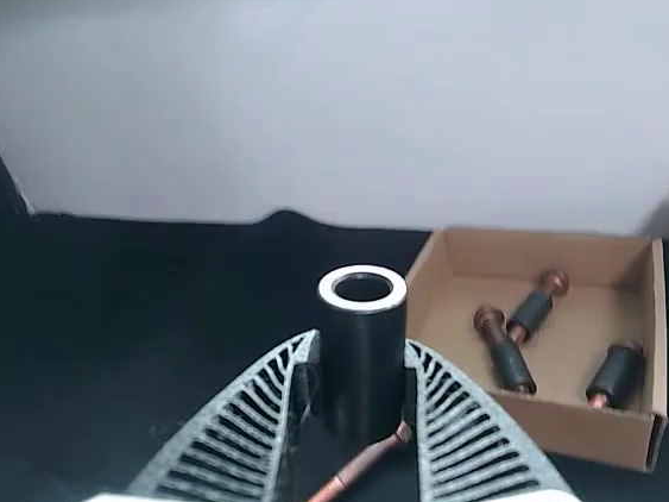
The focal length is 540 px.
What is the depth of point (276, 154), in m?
0.512
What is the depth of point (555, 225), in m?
0.447
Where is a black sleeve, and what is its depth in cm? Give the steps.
Position in the image: (360, 372)
Edges: (321, 356), (402, 359)
Span in the image = √((402 − 321)² + (359 − 356)²) = 81 px
Physical span ≈ 1.9 cm
Depth = focal length × physical span ÷ span in the image = 540 × 1.9 ÷ 81 = 12.7 cm
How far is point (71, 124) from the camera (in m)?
0.590
